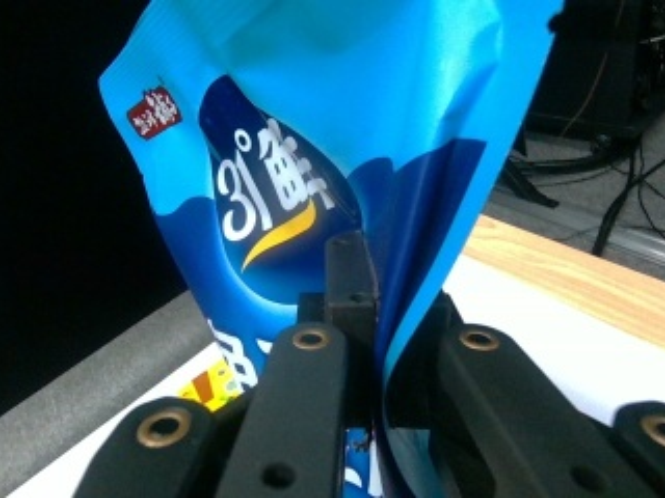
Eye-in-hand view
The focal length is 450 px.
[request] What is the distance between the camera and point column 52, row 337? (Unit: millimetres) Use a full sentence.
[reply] The distance from the camera to point column 52, row 337 is 1177 mm.
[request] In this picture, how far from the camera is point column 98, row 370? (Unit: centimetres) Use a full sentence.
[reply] Point column 98, row 370 has a depth from the camera of 134.7 cm.
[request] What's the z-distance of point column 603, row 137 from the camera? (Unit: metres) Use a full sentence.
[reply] Seen from the camera, point column 603, row 137 lies at a depth of 1.442 m.
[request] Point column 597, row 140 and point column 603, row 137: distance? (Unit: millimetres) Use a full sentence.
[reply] The 3D distance between point column 597, row 140 and point column 603, row 137 comes to 18 mm.
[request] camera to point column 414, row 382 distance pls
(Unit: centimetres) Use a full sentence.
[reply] The estimated depth of point column 414, row 382 from the camera is 8.2 cm.
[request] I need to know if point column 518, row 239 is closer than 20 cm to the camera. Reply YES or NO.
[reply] NO
